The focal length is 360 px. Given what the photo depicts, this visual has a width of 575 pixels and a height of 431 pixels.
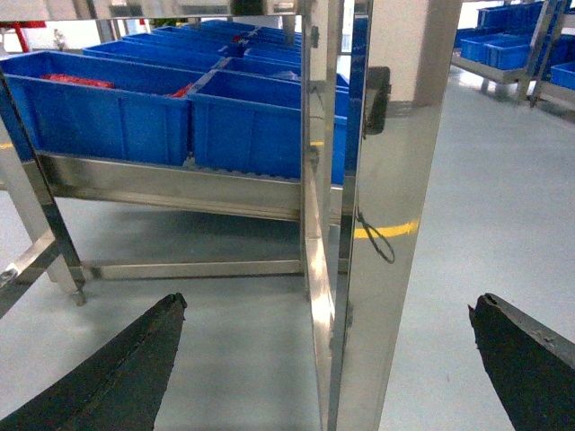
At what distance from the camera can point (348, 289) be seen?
9.07 inches

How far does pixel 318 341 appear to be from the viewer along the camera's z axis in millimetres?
565

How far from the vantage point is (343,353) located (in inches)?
10.31

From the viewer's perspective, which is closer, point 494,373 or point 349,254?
point 494,373

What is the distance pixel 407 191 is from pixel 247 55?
1.603 m

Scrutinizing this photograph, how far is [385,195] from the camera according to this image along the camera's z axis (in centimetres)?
19.4

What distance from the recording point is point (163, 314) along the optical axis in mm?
91

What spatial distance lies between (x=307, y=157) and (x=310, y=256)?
0.661 feet

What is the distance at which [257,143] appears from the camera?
2.805 ft

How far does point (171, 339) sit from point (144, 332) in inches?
0.52

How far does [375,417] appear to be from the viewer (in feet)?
1.035

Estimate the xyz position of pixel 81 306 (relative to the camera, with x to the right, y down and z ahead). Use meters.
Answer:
(-0.520, 0.204, 0.875)

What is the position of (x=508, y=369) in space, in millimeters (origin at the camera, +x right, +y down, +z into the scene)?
(51, 35, 84)

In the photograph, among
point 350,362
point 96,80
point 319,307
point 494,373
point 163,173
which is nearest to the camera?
point 494,373

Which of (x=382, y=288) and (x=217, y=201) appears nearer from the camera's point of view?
(x=382, y=288)

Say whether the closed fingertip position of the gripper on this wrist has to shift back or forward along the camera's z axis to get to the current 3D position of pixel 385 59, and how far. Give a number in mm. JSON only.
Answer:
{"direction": "forward", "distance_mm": 57}

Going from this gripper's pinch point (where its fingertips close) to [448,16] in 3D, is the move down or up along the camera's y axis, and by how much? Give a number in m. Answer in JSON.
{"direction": "up", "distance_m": 0.114}

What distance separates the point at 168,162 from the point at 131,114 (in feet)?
0.438

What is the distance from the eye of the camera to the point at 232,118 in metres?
0.813

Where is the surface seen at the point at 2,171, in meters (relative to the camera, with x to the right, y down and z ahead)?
(-0.605, -0.109, 0.742)

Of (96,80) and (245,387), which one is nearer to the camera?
(245,387)

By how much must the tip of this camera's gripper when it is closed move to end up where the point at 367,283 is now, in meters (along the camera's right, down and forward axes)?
(0.038, 0.015, 0.125)

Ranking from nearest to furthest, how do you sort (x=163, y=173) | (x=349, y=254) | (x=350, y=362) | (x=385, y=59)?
(x=385, y=59)
(x=349, y=254)
(x=350, y=362)
(x=163, y=173)

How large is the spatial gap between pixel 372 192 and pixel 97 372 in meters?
0.154

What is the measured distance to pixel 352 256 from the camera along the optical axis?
0.216 meters

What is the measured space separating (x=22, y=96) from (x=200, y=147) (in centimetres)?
37.4

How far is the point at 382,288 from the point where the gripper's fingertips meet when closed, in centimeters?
13.7
